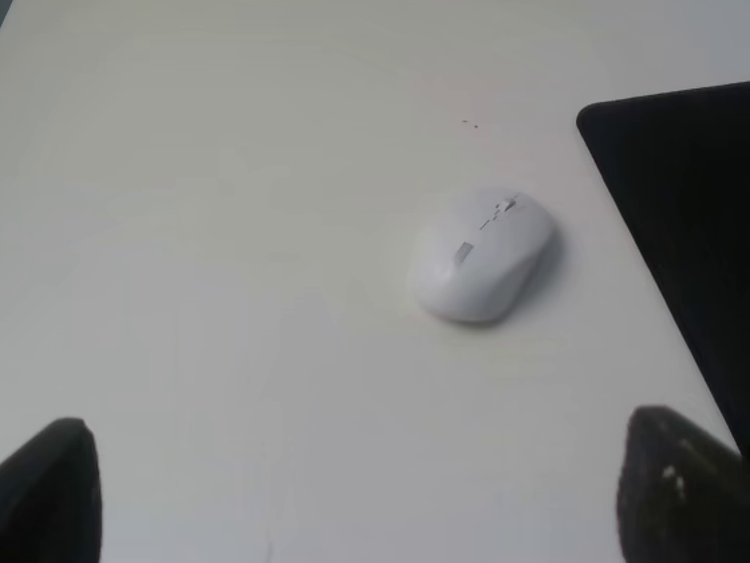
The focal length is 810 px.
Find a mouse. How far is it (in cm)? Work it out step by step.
Position in the image: (482, 254)
Endpoints: (434, 227), (526, 282)
Size in the image = sqrt((526 - 434)**2 + (282 - 227)**2) = 107 px
True size ~ 6.3 cm
Depth = focal length * true size / size in the image = 810 * 6.3 / 107 = 47.7 cm
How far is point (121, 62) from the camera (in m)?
0.610
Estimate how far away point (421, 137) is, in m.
0.548
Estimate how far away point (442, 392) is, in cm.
42.4
